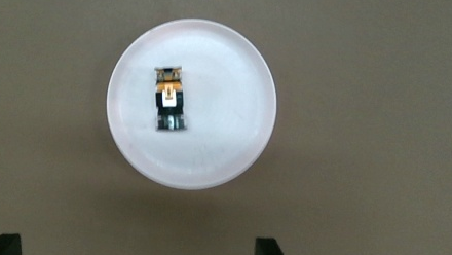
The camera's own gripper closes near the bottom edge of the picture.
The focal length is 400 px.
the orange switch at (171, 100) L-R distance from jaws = 0.017m to the right
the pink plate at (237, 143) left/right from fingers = 0.092m to the right
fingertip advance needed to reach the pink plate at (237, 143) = 0.281m
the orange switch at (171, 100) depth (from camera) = 0.427m
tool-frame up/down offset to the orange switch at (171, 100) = 0.031m up
